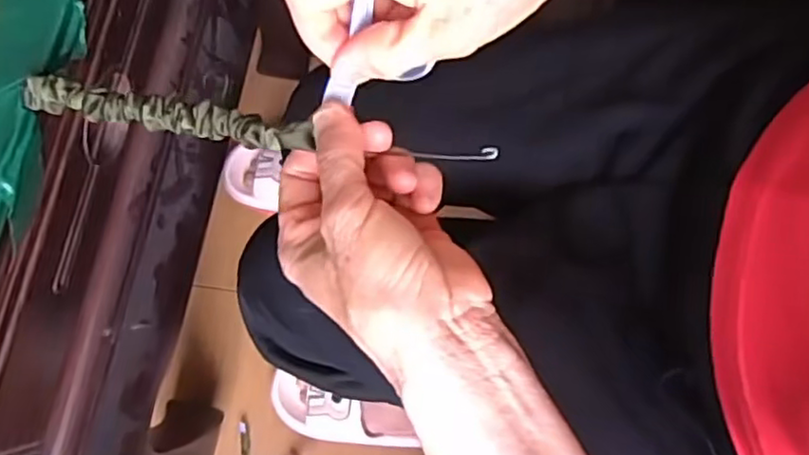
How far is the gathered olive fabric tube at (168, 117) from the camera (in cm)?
32.7
